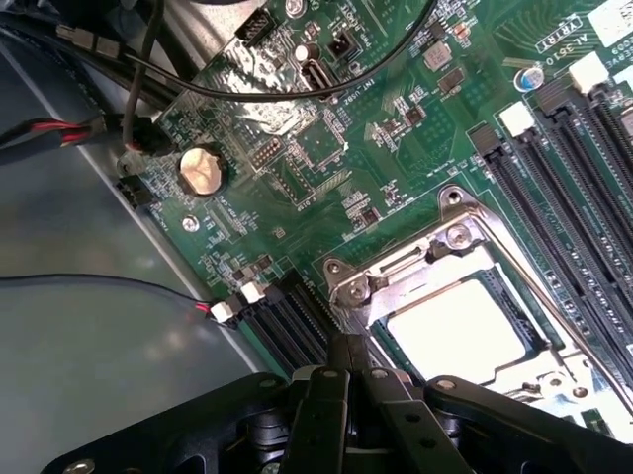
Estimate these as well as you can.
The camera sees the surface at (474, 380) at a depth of 159 millimeters.
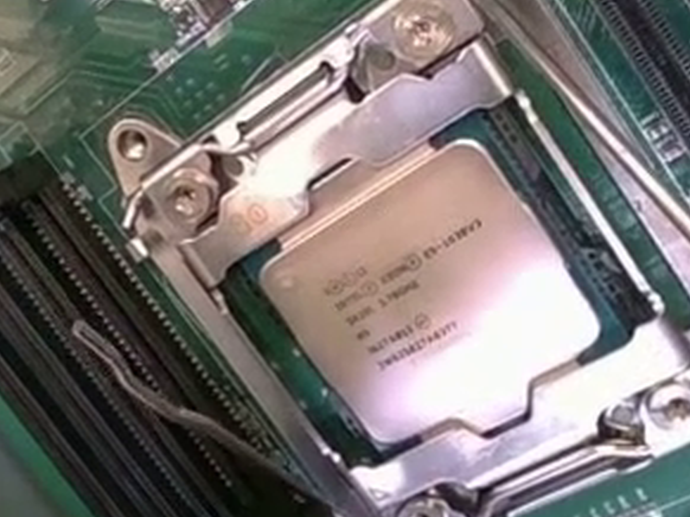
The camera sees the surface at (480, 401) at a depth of 156 millimeters.
